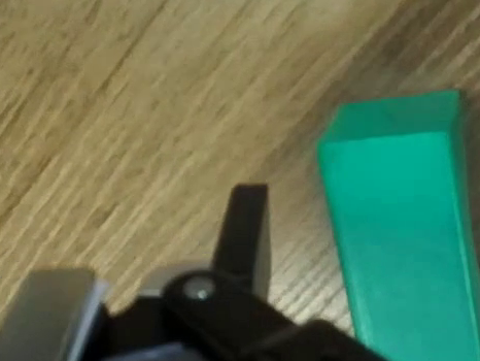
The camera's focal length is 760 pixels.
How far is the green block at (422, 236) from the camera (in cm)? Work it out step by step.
Physical size: about 2.8 cm
Endpoints: (338, 249), (471, 230)
Size in pixels = sqrt((471 - 338)^2 + (249 - 230)^2) = 134 px
Depth = focal length * physical size / size in pixels = 760 * 2.8 / 134 = 15.9 cm
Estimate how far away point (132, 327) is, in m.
0.11
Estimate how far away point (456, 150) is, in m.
0.15
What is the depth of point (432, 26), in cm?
17.6
